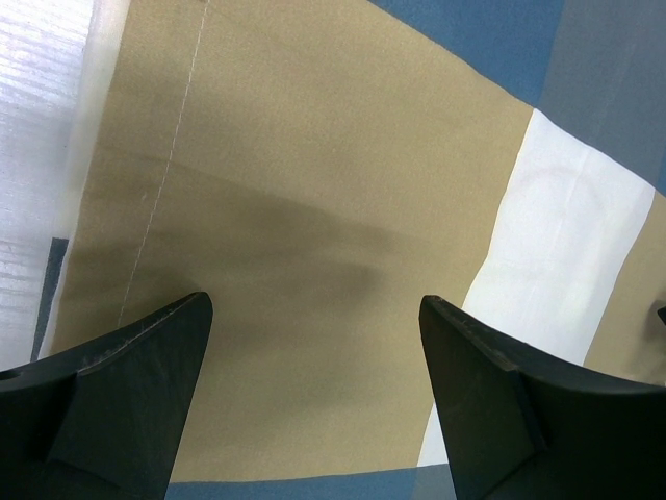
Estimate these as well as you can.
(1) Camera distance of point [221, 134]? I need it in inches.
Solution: About 5.2 inches
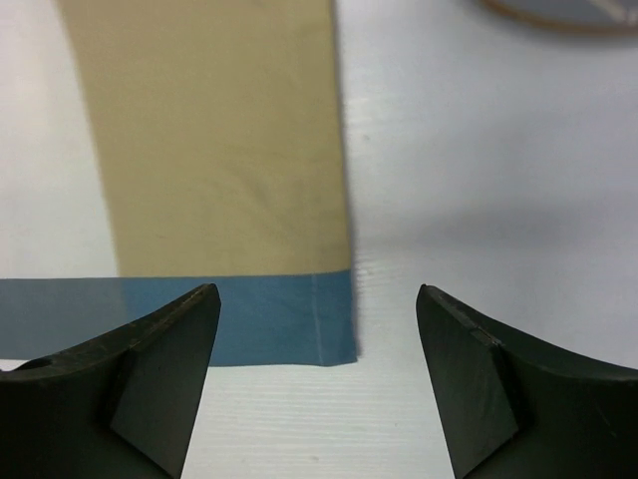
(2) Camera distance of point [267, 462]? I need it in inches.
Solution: About 10.8 inches
